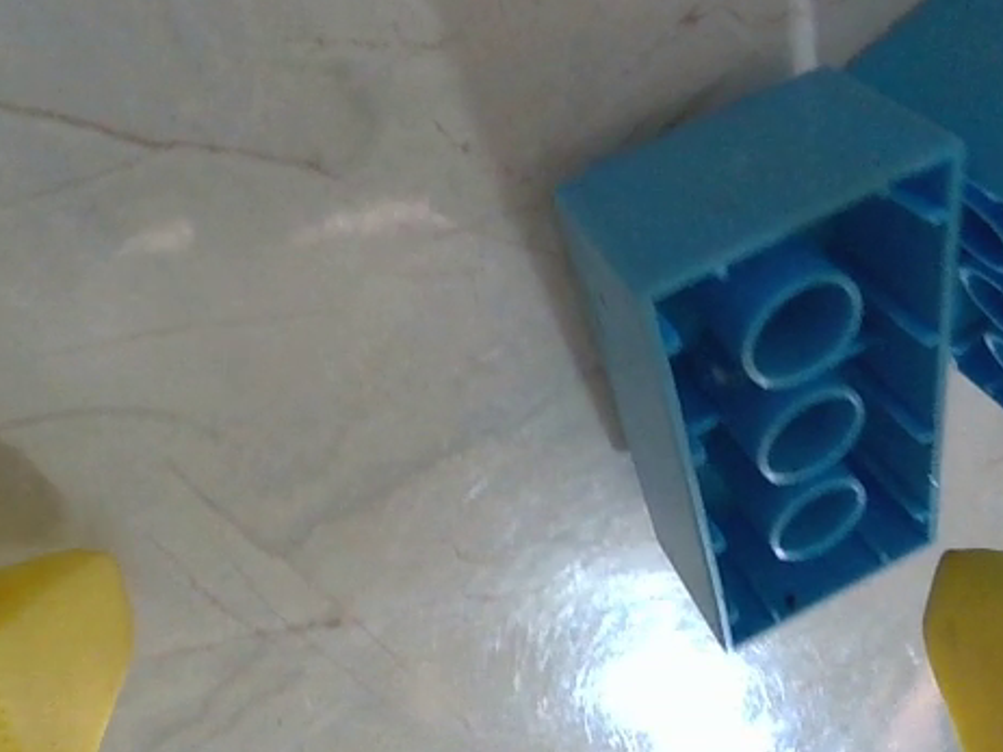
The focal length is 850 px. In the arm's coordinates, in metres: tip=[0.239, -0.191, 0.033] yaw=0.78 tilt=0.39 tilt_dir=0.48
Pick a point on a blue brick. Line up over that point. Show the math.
Blue brick: at (800, 497)
Where the gripper would land: (470, 476)
Error right in the image ≈ 0.032 m
Error up in the image ≈ 0.007 m (measured in the arm's xy plane; from this camera angle, the point appears below the landing spot)
Image right, in the arm's axes = (cos(yaw), sin(yaw)) = (cos(0.78), sin(0.78)) = (0.711, 0.703)
Image up, in the arm's axes = (-sin(yaw), cos(yaw)) = (-0.703, 0.711)
Move = error right * image right + error up * image up = 0.032 * (0.711, 0.703) + 0.007 * (-0.703, 0.711) = (0.018, 0.027) m
New position = tip + move = (0.239, -0.191) + (0.018, 0.027) = (0.257, -0.164) m
Distance to move = sqrt(0.018^2 + 0.027^2) = 0.032 m
Lined up already (within 0.02 m)? 0.032 >= 0.02, so no
